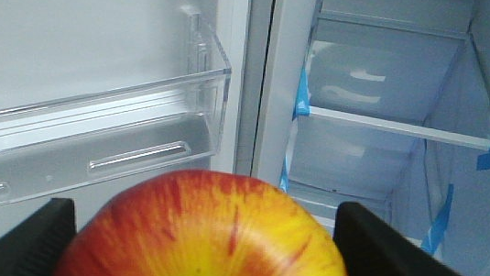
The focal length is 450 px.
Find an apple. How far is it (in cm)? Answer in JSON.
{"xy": [200, 262], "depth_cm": 9.2}
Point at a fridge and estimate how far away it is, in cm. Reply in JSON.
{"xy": [158, 61], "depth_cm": 38.5}
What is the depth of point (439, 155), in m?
0.903
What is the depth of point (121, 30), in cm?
35.6
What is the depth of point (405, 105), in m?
1.015
